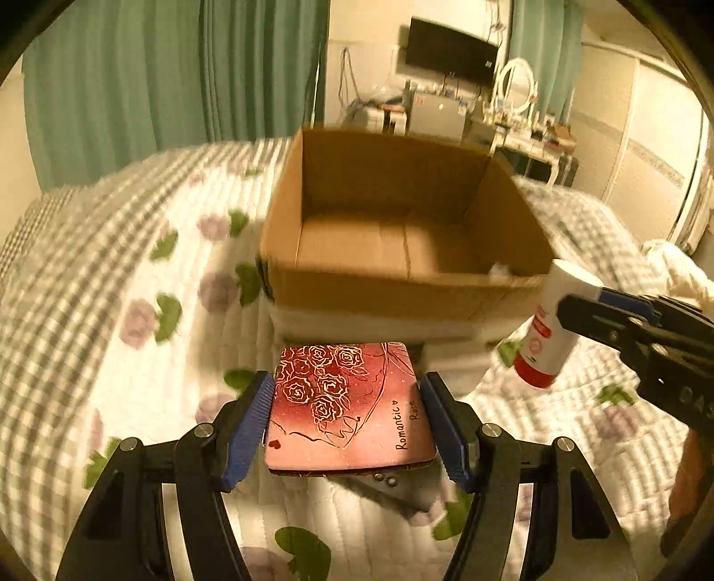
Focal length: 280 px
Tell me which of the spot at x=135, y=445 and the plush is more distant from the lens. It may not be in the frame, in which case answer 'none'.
none
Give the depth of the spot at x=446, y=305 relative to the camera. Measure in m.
roughly 0.165 m
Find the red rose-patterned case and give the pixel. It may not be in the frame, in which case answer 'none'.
x=348, y=402
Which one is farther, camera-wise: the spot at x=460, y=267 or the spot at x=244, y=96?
the spot at x=244, y=96
